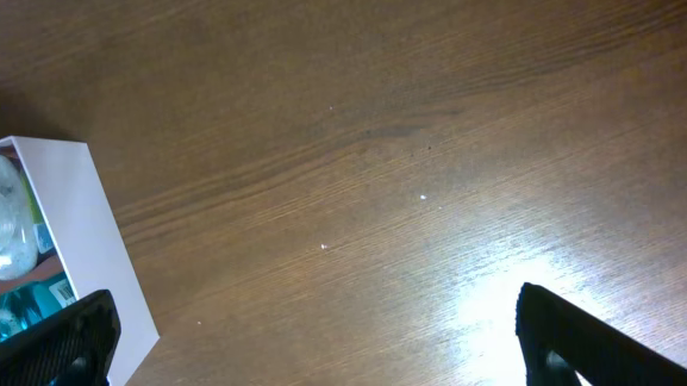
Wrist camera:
Prompt: How far is it from the fingertips to the blue mouthwash bottle near [22, 307]?
a. 23.2 cm
b. 11.0 cm
Response: a.

